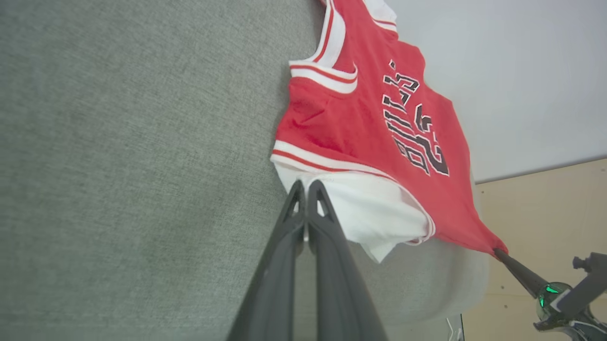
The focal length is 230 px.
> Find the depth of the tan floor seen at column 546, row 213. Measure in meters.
0.985 m
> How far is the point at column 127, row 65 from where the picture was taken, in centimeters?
11.7 cm
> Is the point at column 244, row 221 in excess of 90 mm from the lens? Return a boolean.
true
